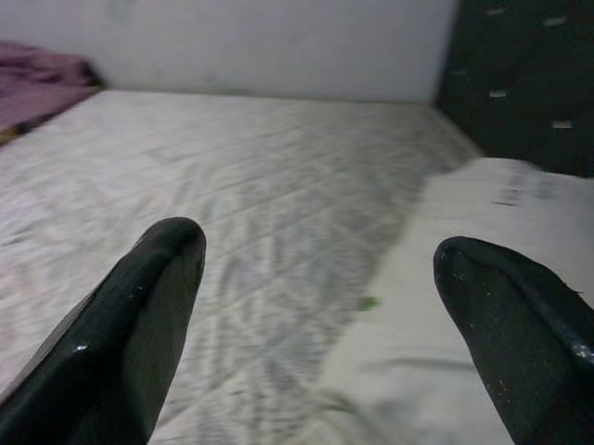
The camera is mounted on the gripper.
distance between the surface at (400, 371) and the surface at (252, 416)	0.180 meters
the surface at (252, 416) camera range	0.423 meters
est. distance the surface at (227, 324) to the surface at (454, 287)	0.475 meters
which farther the surface at (193, 374) or the surface at (400, 371)	the surface at (193, 374)
the surface at (379, 316) distance to camera	0.418 meters
lens-to-surface at (227, 324) distance	0.528 meters
